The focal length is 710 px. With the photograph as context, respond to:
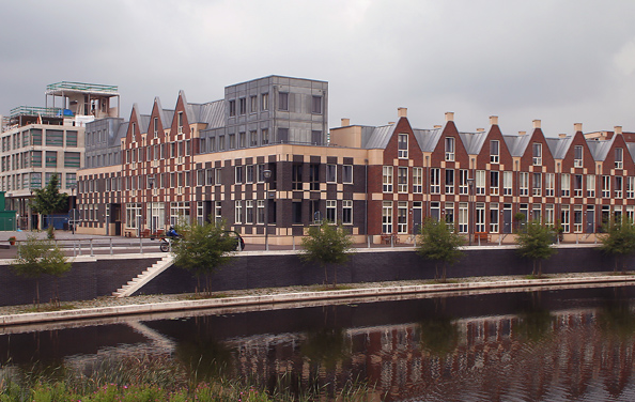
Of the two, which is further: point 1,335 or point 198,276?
point 198,276

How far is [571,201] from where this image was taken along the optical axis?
69.6m

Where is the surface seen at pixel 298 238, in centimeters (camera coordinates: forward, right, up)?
(5529, -143, -294)

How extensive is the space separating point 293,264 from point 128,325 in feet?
44.6

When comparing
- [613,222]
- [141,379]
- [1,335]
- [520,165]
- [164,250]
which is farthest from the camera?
[520,165]

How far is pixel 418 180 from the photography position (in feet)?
200

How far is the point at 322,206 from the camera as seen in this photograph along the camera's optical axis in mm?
57641

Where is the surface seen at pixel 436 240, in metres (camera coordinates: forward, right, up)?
(45.83, 7.73, -2.53)

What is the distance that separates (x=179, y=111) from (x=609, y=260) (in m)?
41.5

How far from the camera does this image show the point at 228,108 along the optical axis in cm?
6497

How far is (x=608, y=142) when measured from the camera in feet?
239

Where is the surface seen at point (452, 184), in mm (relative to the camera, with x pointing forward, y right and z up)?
(62868, 12037, 1475)

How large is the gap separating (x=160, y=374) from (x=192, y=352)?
283 inches

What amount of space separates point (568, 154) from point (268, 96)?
1216 inches

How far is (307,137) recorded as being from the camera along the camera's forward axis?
6080 centimetres

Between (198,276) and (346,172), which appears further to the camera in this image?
(346,172)

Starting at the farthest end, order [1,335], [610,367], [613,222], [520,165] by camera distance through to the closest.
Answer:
1. [520,165]
2. [613,222]
3. [1,335]
4. [610,367]

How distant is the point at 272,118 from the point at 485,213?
21.5 meters

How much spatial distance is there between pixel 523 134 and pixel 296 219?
87.4ft

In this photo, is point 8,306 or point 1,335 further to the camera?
point 8,306

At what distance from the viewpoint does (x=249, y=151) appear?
2325 inches

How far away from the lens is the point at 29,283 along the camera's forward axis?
1385 inches

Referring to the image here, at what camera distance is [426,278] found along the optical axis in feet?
157
